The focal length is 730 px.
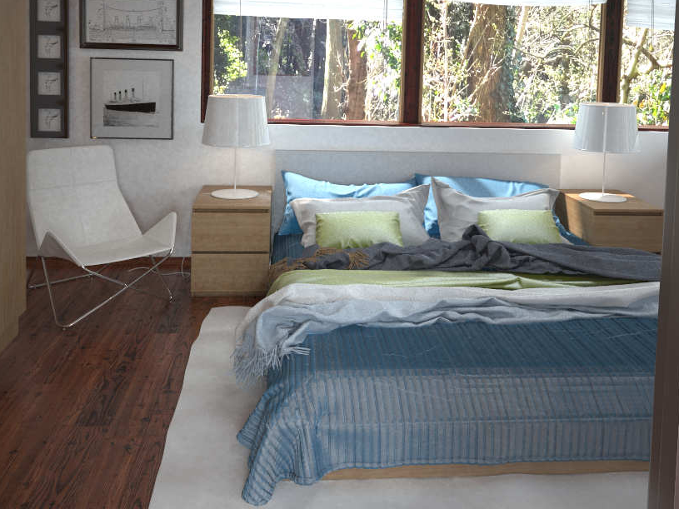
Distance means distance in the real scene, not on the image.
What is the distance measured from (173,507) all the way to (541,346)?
1.40 meters

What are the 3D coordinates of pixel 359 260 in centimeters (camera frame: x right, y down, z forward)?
(10, 2, 358)

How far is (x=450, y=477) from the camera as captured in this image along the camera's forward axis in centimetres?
258

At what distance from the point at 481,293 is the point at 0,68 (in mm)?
2129

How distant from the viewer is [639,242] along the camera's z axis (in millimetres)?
4295

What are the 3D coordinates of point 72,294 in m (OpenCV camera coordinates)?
(-1.47, 0.21, 4.18)

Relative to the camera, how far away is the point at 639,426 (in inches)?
101

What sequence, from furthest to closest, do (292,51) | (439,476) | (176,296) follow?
(292,51)
(176,296)
(439,476)

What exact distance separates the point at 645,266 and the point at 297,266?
1.63m

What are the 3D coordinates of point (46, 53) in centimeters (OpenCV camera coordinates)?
(-179, -120, 430)

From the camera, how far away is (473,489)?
2520 mm

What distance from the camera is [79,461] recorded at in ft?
8.65

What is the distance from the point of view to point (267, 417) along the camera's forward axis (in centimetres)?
250

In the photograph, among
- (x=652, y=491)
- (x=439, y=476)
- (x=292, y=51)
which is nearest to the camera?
(x=652, y=491)

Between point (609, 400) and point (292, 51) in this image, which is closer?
point (609, 400)

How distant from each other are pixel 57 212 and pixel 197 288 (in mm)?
867

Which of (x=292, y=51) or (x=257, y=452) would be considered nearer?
(x=257, y=452)

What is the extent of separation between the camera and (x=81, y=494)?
246 centimetres

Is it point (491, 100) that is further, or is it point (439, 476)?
point (491, 100)

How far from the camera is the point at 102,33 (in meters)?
4.30

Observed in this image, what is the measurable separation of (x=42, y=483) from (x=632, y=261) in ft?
8.43

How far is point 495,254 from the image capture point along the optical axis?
137 inches

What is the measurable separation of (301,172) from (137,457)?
2.34 metres
